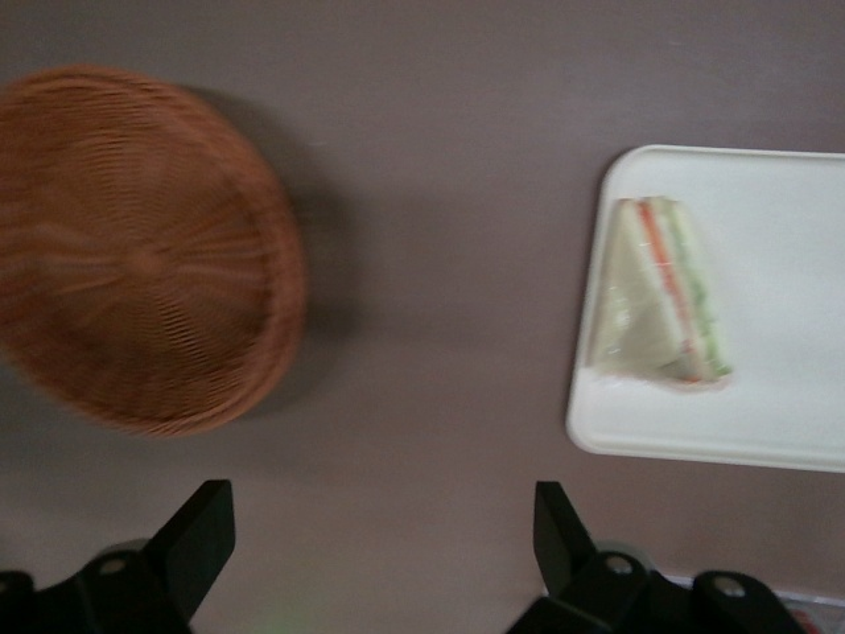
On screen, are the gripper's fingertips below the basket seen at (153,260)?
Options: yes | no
yes
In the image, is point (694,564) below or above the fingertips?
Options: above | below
below
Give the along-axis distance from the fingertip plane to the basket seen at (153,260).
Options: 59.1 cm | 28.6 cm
28.6 cm
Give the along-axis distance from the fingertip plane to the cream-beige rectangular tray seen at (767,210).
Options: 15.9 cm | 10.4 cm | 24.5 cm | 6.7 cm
24.5 cm
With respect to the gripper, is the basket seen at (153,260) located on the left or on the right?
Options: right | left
left
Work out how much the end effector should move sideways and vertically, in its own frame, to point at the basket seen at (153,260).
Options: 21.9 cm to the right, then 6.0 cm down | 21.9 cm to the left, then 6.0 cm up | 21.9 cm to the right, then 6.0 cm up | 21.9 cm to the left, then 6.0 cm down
21.9 cm to the left, then 6.0 cm up
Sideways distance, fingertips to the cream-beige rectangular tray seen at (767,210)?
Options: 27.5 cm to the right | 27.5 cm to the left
27.5 cm to the right
